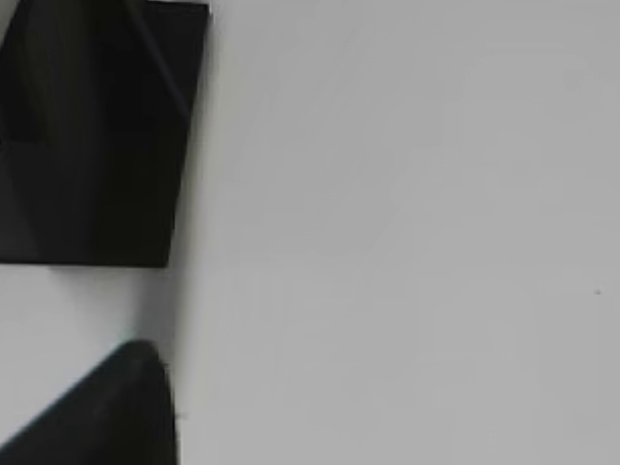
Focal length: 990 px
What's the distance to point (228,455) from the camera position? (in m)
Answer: Roughly 0.363 m.
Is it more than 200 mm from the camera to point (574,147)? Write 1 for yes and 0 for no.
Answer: 1
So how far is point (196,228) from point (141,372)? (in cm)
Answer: Roughly 31.4 cm.
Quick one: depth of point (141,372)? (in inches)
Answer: Roughly 4.4 in.
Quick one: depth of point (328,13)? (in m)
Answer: Roughly 0.498 m.
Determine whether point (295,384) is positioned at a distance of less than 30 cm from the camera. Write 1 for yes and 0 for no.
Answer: 0
